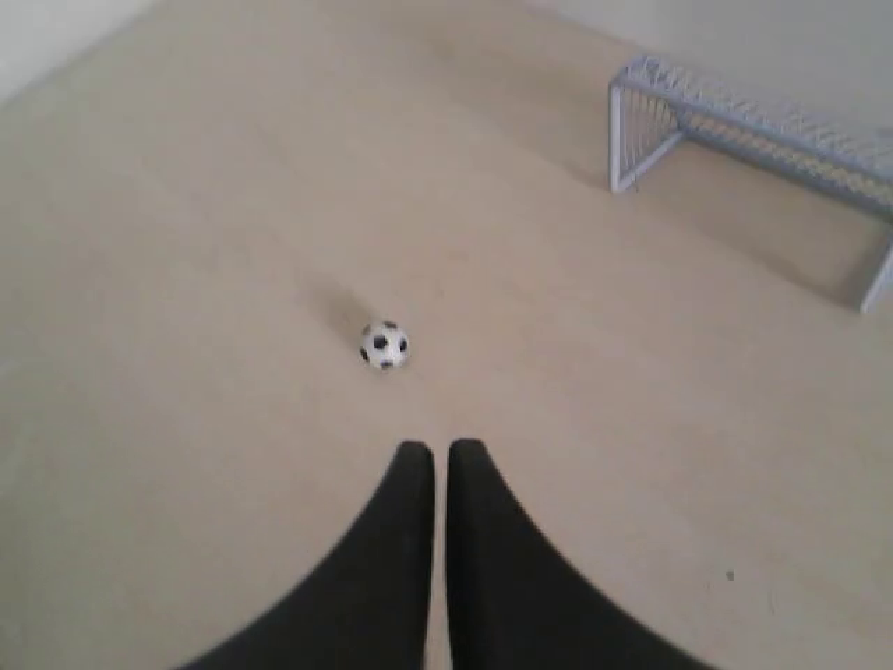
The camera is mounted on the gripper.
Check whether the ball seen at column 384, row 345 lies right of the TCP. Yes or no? no
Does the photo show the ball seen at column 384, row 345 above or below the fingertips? above
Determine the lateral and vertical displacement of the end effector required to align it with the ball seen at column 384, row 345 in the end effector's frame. left 3.9 cm and down 12.7 cm
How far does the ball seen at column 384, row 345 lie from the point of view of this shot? 49.7 cm
